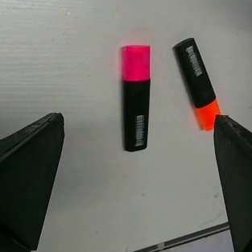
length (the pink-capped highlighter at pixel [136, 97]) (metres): 0.104
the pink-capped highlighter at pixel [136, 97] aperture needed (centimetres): 2.7
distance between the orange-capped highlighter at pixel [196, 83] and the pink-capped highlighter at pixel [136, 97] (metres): 0.072
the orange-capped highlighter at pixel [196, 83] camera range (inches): 13.2
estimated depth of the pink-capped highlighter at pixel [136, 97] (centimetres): 30.2
